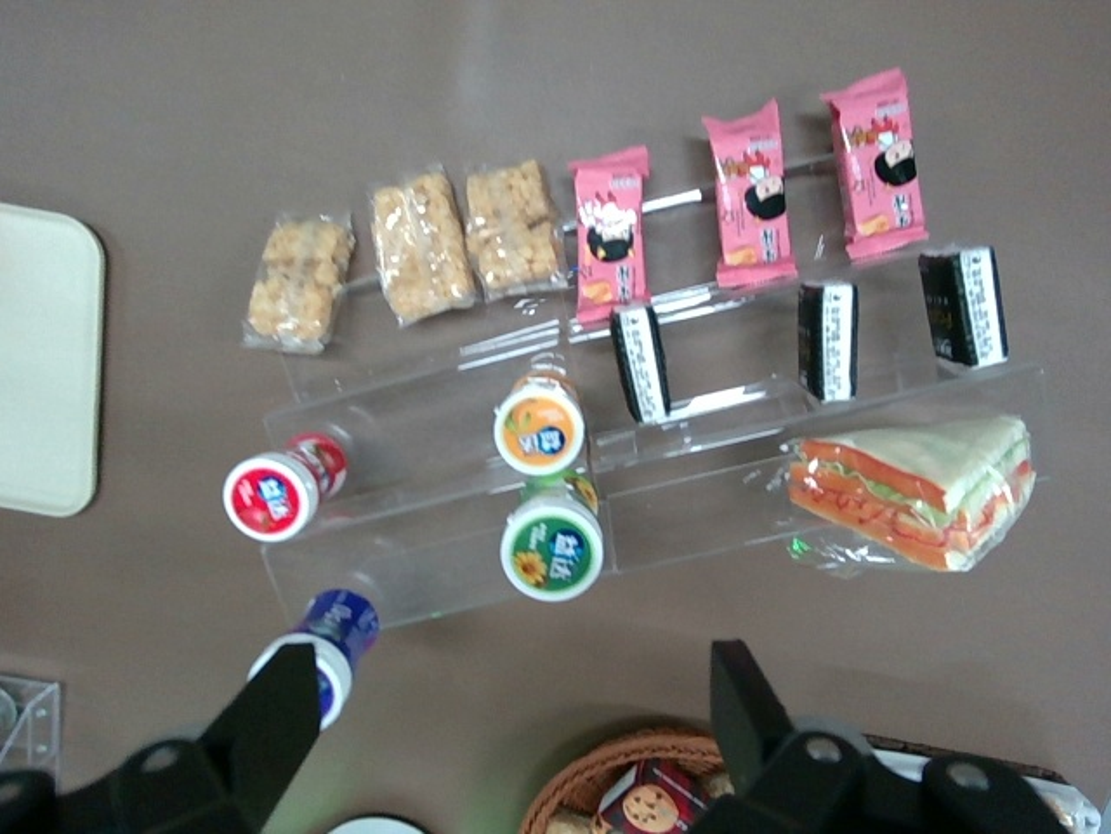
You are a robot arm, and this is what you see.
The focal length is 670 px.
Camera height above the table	56.7 centimetres.
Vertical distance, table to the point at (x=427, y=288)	4.7 centimetres.
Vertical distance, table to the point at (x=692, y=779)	5.1 centimetres.
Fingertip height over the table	42.6 centimetres.
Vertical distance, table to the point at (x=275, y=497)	17.0 centimetres.
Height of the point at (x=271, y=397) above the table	0.0 centimetres.
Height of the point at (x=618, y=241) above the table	6.7 centimetres.
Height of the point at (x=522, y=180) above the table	2.8 centimetres.
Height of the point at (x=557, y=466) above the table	16.8 centimetres.
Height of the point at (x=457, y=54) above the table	0.0 centimetres.
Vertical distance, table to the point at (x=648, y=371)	14.3 centimetres.
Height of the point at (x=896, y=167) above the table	6.8 centimetres.
